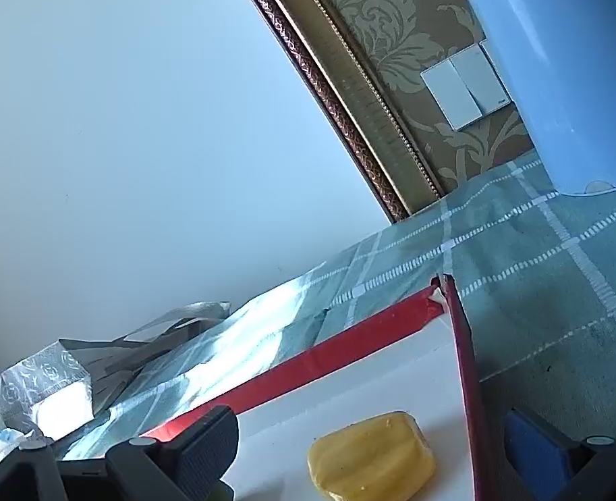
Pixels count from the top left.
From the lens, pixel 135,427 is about 498mm away.
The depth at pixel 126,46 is 752mm.
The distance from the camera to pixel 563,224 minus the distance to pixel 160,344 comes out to -395mm.
